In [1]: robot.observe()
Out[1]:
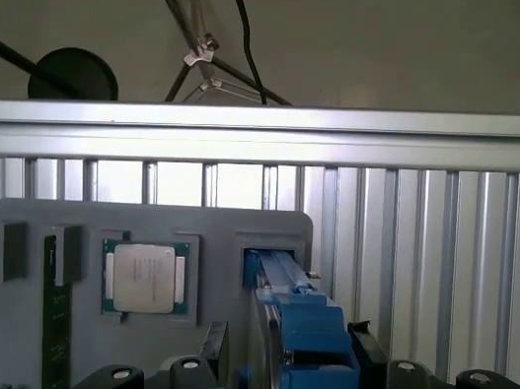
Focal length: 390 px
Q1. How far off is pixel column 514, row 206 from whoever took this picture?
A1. 0.266 m

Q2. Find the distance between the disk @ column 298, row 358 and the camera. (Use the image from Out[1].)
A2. 0.112 m

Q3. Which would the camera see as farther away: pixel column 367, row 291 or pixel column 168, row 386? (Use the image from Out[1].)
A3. pixel column 367, row 291

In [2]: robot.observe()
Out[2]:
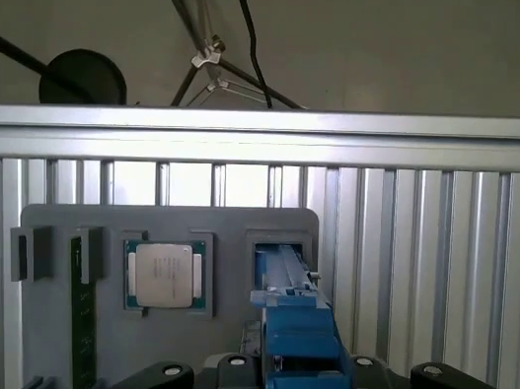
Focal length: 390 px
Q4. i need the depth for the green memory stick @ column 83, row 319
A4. 0.253 m

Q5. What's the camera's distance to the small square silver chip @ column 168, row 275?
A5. 0.253 m

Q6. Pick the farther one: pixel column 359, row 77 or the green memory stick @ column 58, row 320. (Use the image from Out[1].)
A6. pixel column 359, row 77

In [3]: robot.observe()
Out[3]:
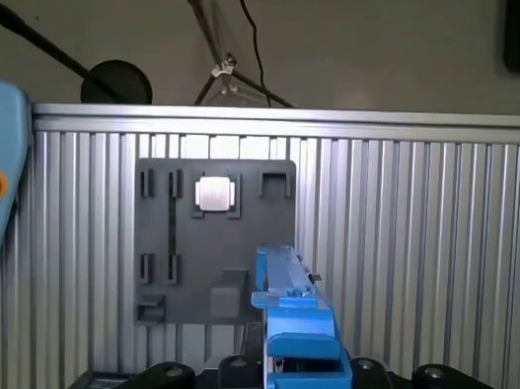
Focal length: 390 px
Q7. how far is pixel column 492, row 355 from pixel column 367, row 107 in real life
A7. 0.956 m

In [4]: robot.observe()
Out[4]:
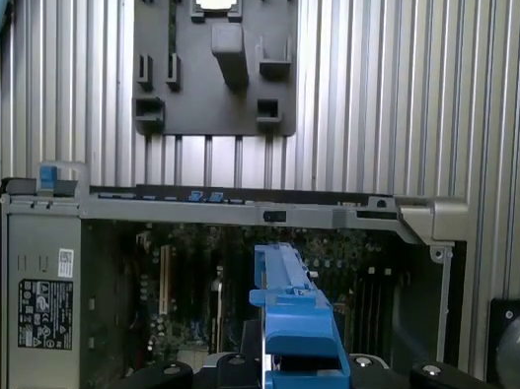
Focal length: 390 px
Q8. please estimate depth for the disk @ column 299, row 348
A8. 0.107 m

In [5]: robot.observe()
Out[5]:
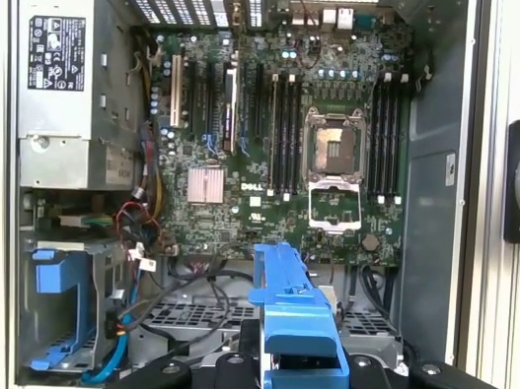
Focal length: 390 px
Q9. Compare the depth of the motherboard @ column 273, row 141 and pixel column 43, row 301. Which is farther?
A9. the motherboard @ column 273, row 141

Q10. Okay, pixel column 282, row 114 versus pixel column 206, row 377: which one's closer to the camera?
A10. pixel column 206, row 377

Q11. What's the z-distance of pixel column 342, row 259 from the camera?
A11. 0.503 m

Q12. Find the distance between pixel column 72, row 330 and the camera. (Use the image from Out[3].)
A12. 0.500 m

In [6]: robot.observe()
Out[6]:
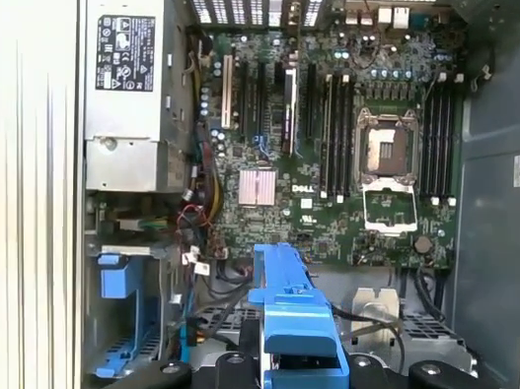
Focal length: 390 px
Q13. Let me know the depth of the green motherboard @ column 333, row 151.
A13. 0.487 m

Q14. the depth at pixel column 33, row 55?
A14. 0.513 m

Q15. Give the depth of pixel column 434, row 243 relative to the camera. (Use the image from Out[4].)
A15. 0.346 m

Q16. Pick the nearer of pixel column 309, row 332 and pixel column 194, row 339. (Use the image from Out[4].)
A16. pixel column 309, row 332

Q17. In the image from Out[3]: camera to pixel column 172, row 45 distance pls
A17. 1.316 m

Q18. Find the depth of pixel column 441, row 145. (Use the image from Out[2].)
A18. 0.281 m

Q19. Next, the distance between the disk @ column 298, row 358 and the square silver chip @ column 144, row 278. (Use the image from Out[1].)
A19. 0.147 m

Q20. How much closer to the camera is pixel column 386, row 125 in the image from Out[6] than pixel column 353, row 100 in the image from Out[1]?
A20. 0.580 m

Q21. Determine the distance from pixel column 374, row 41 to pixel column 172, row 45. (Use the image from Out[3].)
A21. 0.672 m

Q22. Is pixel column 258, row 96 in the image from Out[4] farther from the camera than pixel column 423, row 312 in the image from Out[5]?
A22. yes

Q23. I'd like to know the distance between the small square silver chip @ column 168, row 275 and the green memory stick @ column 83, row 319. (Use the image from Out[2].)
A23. 0.065 m

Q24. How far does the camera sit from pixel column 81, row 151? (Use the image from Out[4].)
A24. 0.505 m

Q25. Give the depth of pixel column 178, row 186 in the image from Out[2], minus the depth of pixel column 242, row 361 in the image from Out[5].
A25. 0.167 m

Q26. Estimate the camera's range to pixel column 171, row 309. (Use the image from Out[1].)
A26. 0.236 m

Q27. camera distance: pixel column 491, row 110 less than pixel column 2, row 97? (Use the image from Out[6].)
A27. yes

